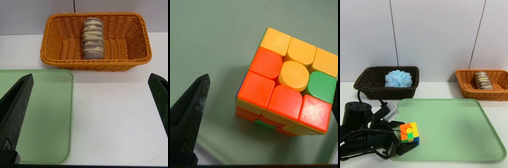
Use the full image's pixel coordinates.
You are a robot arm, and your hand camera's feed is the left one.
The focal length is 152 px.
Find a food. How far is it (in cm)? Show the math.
Location: (92, 38)
Endpoints: (82, 38), (103, 38)
Span in pixels = 103 - 82 = 21 px
Real span ≈ 6.3 cm
Distance from the camera = focal length · real span / span in pixels = 152 · 6.3 / 21 = 45.6 cm
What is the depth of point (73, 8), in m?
0.474
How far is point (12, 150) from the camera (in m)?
0.058
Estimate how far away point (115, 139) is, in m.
0.378
